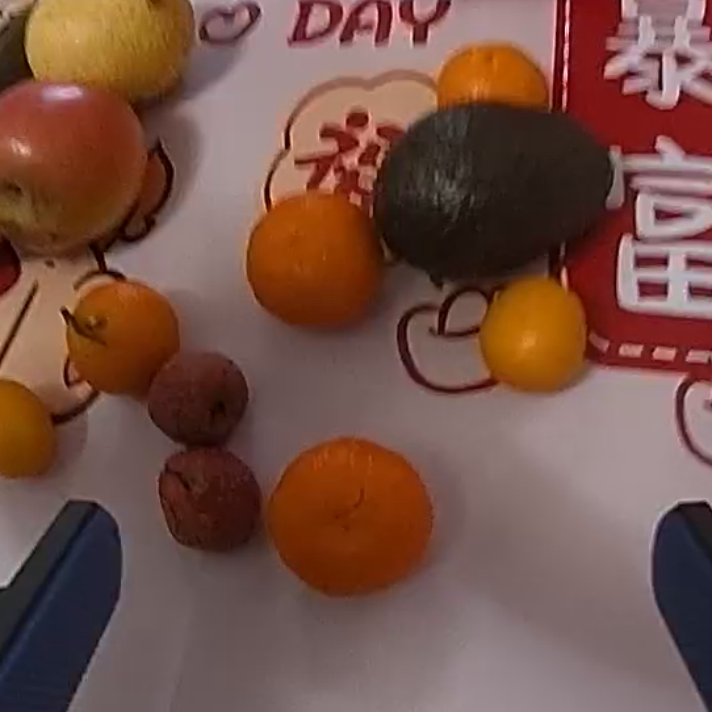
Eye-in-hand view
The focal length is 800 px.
After a horizontal flip of the image, would the bright orange @ (351, 512) sit on the right side of the red apple @ (58, 156)?
Answer:
No
If the camera photo were rotated 360 degrees, which side of the yellow pear @ (124, 38) would the dark avocado @ (489, 187) appear on: right or left?
Answer:
Right
False or true: from the camera, it is false that the yellow pear @ (124, 38) is left of the bright orange @ (351, 512)?
Answer:
False
Pushing the red apple @ (58, 156) from its right side in the image, would it travel toward the middle or the edge of the photo?
Answer:
The edge
